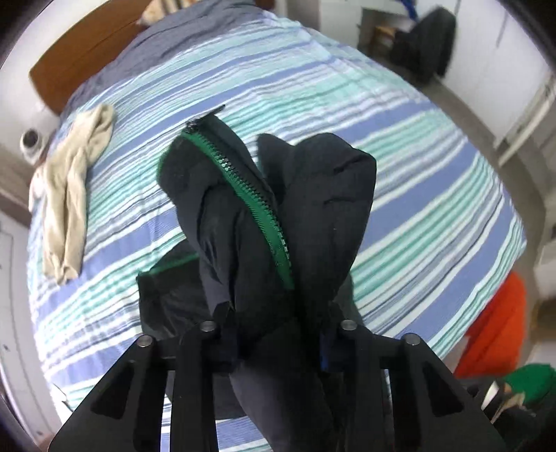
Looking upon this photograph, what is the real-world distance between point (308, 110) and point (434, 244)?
0.43 meters

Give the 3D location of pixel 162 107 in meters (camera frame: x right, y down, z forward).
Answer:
(-0.377, -0.407, 0.548)

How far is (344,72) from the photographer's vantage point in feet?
1.71

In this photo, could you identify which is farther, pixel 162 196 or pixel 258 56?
pixel 258 56

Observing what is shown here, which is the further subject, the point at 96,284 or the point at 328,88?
the point at 328,88

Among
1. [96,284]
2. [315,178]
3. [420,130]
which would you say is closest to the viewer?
[315,178]

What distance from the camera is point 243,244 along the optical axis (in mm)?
108

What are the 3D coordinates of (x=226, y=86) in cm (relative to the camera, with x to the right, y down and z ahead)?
(-15.9, -46.0, 55.5)

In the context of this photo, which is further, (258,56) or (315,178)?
(258,56)

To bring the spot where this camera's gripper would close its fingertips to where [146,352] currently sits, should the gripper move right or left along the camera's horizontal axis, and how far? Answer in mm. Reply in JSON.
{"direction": "left", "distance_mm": 47}

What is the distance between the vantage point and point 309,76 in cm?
53.7

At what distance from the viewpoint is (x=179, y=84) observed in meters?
0.59

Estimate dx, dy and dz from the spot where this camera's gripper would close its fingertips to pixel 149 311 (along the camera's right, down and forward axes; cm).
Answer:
(-21.2, 9.8, 16.6)

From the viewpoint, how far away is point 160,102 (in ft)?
1.84

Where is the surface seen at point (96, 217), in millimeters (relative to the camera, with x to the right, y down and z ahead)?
(-465, -35, 409)

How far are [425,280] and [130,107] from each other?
1.04 metres

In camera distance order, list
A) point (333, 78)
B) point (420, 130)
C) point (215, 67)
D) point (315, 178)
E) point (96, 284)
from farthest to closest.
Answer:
point (215, 67) > point (333, 78) > point (420, 130) > point (96, 284) > point (315, 178)

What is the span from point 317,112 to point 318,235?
1.587 feet

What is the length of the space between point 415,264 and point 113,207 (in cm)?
67.5

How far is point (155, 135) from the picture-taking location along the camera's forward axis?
498 mm

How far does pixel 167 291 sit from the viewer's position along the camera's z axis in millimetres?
310

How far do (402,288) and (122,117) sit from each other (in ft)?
3.25

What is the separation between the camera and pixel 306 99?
1.632 feet

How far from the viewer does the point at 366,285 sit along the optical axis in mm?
333

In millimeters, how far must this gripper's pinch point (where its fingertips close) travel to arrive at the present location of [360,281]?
254

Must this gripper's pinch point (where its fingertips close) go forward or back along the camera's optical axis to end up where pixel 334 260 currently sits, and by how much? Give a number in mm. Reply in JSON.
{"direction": "back", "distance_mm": 27}

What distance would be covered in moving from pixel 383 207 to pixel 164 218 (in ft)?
1.45
